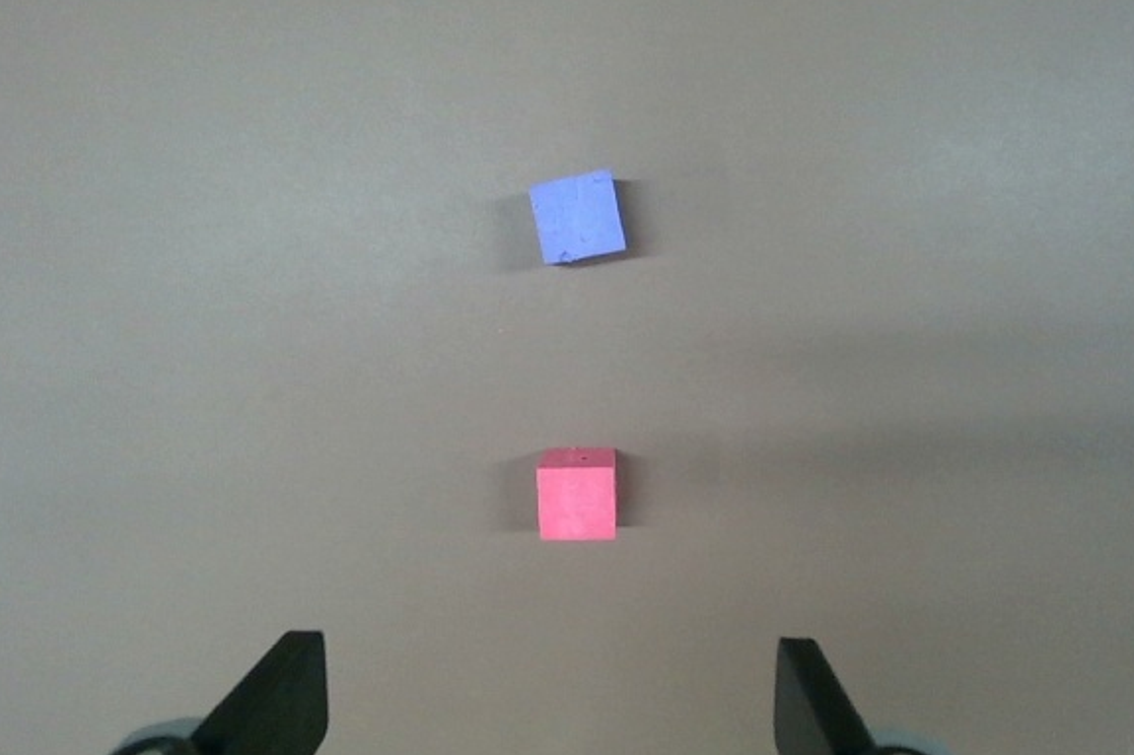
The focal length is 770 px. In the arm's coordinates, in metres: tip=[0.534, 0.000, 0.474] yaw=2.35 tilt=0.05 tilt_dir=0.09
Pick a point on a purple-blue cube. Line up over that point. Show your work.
Purple-blue cube: at (576, 217)
Where the gripper would land: (605, 396)
Error right in the image: about -0.017 m
Error up in the image: about 0.141 m
Image right, in the arm's axes = (cos(yaw), sin(yaw)) = (cos(2.35), sin(2.35)) = (-0.703, 0.711)
Image up, in the arm's axes = (-sin(yaw), cos(yaw)) = (-0.711, -0.703)
Move = error right * image right + error up * image up = -0.017 * (-0.703, 0.711) + 0.141 * (-0.711, -0.703) = (-0.088, -0.111) m
New position = tip + move = (0.534, 0.000) + (-0.088, -0.111) = (0.446, -0.111) m
Distance to move = sqrt((-0.088)^2 + (-0.111)^2) = 0.142 m
Lined up before the move (within 0.02 m)? 0.142 >= 0.02, so no
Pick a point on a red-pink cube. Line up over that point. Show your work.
Red-pink cube: at (576, 497)
Where the gripper would land: (605, 396)
Error right in the image: about -0.022 m
Error up in the image: about -0.072 m
Image right, in the arm's axes = (cos(yaw), sin(yaw)) = (cos(2.35), sin(2.35)) = (-0.703, 0.711)
Image up, in the arm's axes = (-sin(yaw), cos(yaw)) = (-0.711, -0.703)
Move = error right * image right + error up * image up = -0.022 * (-0.703, 0.711) + (-0.072) * (-0.711, -0.703) = (0.067, 0.035) m
New position = tip + move = (0.534, 0.000) + (0.067, 0.035) = (0.601, 0.035) m
Distance to move = sqrt(0.067^2 + 0.035^2) = 0.076 m
Lined up before the move (within 0.02 m)? 0.076 >= 0.02, so no
